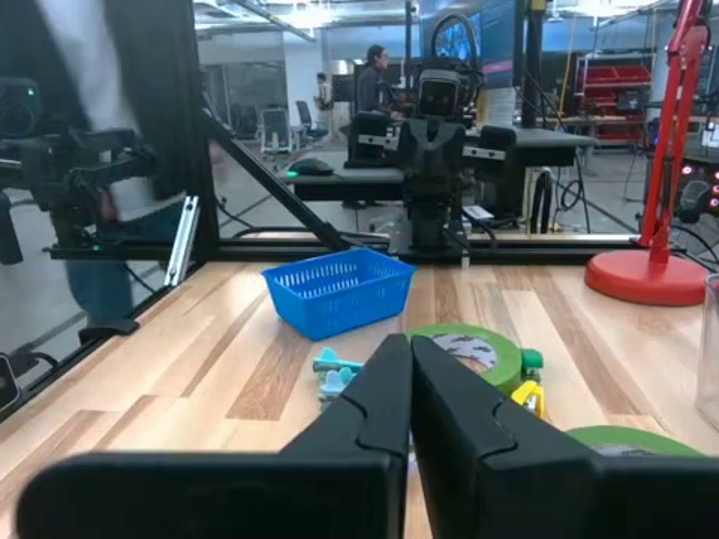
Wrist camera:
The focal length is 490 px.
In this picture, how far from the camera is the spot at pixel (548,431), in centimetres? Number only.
6.4

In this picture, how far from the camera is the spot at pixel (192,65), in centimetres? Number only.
72.6

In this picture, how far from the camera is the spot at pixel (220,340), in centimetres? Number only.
53.1

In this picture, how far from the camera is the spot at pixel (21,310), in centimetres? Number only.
265.7

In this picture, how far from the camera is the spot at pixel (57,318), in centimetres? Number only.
257.3

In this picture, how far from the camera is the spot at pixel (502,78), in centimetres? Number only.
102.6

